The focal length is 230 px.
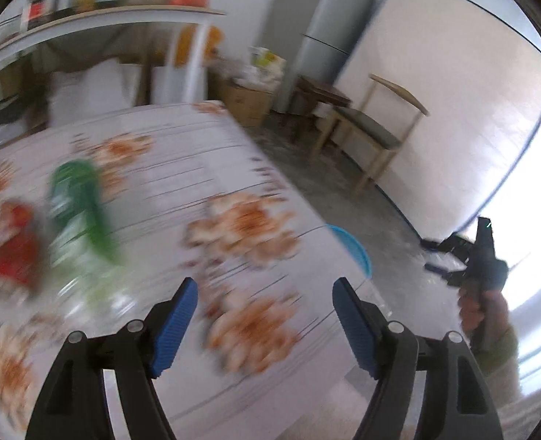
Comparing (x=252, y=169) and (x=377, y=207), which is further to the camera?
(x=377, y=207)

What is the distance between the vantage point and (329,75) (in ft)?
5.23

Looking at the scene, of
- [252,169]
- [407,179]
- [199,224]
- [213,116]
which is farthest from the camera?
[407,179]

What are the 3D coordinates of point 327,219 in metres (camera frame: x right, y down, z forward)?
(0.282, -0.003, 1.084)

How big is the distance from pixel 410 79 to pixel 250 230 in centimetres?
159.4

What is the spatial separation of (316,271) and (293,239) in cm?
5.0

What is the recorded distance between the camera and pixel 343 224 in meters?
1.10

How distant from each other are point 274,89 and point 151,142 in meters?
1.51

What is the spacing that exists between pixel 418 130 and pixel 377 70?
1.833 ft

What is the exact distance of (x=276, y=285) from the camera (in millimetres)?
232

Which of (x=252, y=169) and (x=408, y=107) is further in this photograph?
(x=408, y=107)

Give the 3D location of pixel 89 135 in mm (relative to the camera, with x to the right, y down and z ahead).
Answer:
(-329, -157, 288)

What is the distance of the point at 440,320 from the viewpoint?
0.90 meters

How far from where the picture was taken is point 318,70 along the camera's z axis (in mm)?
1528

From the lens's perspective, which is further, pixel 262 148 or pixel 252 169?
pixel 262 148

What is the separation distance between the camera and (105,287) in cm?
16.5

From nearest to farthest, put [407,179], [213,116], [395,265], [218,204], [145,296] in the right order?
[145,296]
[218,204]
[213,116]
[395,265]
[407,179]

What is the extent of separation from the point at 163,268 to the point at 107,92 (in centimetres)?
118.2

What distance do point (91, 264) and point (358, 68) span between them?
1933mm

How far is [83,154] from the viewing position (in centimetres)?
25.9

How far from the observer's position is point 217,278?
216 mm

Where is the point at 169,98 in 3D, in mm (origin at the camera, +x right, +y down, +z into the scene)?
(-682, -838, 1258)

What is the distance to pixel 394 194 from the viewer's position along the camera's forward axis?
1.40 metres
